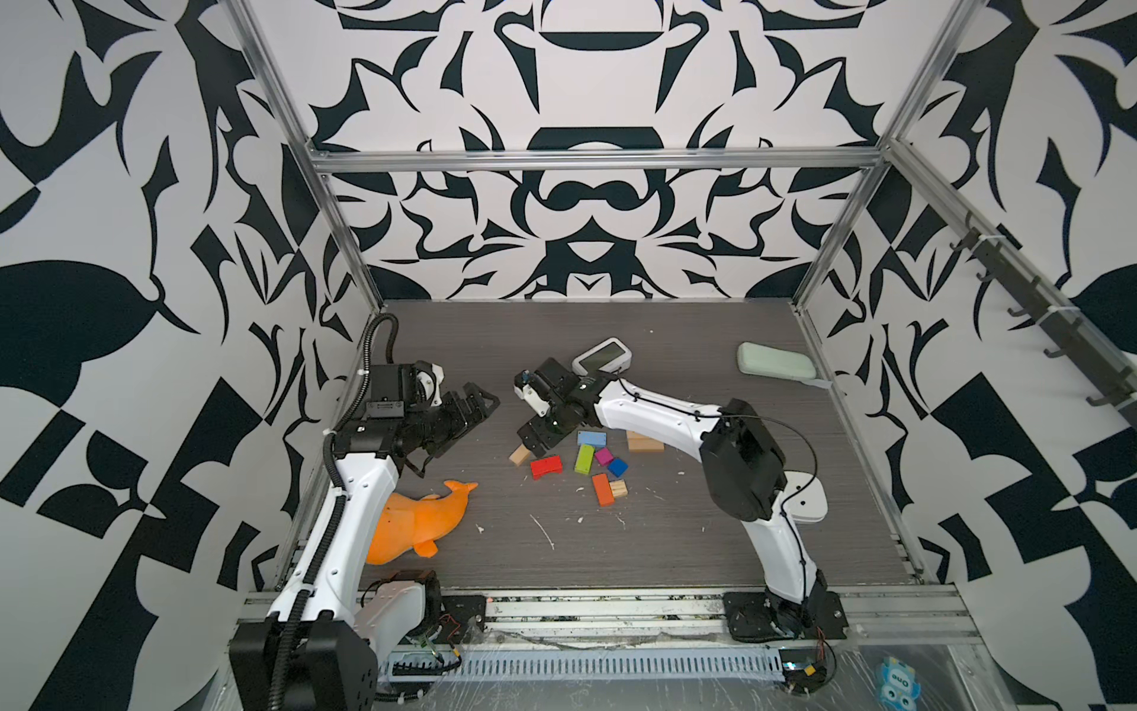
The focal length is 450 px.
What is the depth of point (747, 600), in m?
0.763
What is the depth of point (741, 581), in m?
0.796
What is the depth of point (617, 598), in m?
0.785
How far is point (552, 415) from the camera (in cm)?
79.3
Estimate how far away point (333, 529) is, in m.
0.449
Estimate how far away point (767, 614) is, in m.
0.751
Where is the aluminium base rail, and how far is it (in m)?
(644, 618), 0.766 m
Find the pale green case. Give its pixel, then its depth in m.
(753, 358), 1.087 m
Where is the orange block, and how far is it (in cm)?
(605, 496), 88.2 cm
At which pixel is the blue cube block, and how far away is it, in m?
(617, 466), 0.930 m
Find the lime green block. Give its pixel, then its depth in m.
(584, 458), 0.932 m
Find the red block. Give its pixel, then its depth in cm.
(545, 466), 90.4 cm
